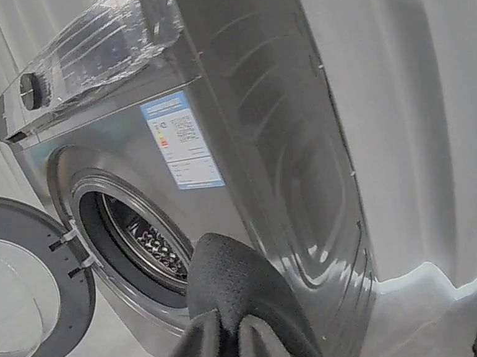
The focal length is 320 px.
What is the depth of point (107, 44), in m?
0.326
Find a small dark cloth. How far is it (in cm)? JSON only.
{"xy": [234, 282], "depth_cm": 9.9}
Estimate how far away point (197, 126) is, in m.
0.320
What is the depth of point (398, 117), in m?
0.634
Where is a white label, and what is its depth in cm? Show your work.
Pixel: (172, 120)
Edges: (161, 98), (200, 188)
Span in the image = √((200 − 161)² + (188 − 98)²) = 98 px
True span ≈ 10.8 cm
Depth = focal length × true span ÷ span in the image = 320 × 10.8 ÷ 98 = 35.3 cm
